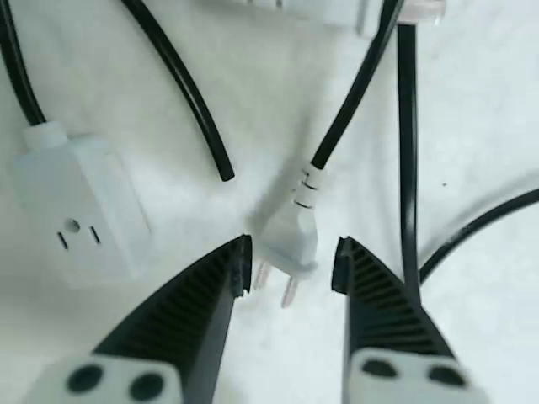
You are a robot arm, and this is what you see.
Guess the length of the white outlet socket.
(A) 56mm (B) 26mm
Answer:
A
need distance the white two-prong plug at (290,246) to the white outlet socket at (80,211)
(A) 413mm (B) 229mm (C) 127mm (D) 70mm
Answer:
D
